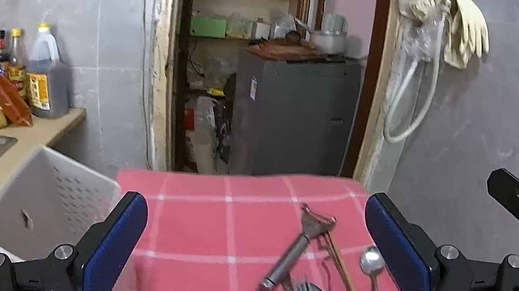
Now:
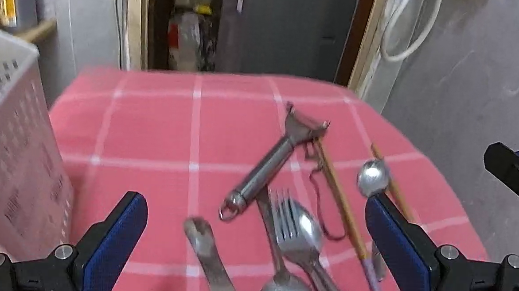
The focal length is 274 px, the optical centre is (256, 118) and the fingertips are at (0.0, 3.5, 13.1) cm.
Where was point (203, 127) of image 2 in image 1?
[236, 227]
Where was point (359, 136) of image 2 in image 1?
[362, 226]
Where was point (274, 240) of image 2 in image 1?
out of view
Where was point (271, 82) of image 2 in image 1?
[288, 184]
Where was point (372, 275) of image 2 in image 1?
out of view
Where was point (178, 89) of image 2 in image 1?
[212, 193]
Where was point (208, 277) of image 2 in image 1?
out of view
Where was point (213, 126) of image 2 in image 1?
[244, 226]
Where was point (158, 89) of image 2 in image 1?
[195, 193]
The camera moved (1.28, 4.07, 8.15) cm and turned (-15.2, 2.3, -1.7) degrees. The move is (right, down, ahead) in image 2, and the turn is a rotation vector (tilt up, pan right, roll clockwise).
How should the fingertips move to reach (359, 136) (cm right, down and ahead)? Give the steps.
In image 1: (362, 226)
Lens distortion: too large to triangulate
Depth ≈ 32.2 cm
Right of the camera ≈ 12.7 cm
Down from the camera ≈ 2.3 cm
Offset = (right, down, depth) - fingertips = (12.7, 2.3, 32.2) - (0.0, 3.5, 13.1) = (12.7, -1.2, 19.1) cm
If I closed now, would that point be between the fingertips? no
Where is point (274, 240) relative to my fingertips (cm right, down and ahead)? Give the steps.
In image 1: out of view, so can't triangulate
Depth ≈ 20.5 cm
Right of the camera ≈ 1.4 cm
Down from the camera ≈ 9.9 cm
Offset = (right, down, depth) - fingertips = (1.4, 9.9, 20.5) - (0.0, 3.5, 13.1) = (1.4, 6.4, 7.4) cm
If I closed now, would that point be between the fingertips? no
